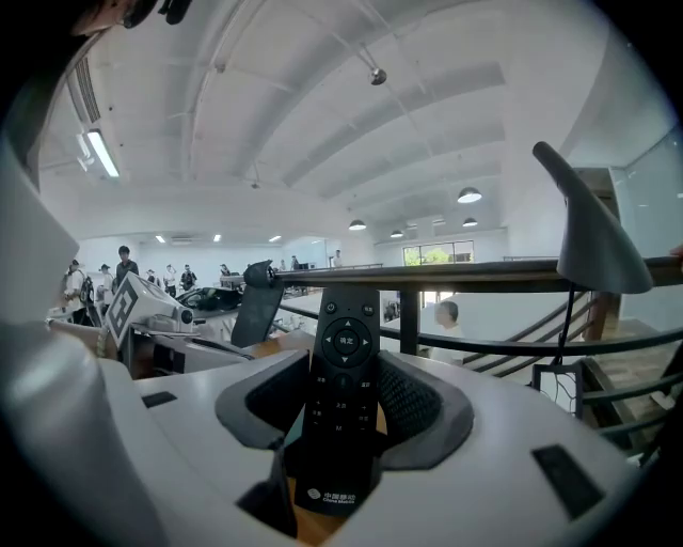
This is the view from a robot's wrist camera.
quick q: pixel (366, 185) under 270 cm from the cam?
1. No
2. Yes
Answer: 1.
Looking at this photo, is pixel (275, 308) or pixel (270, 141) farther from where the picture was taken?
1. pixel (275, 308)
2. pixel (270, 141)
Answer: 2.
Is it pixel (461, 184) or pixel (404, 344) that's farther from the camera?
1. pixel (404, 344)
2. pixel (461, 184)
Answer: 2.
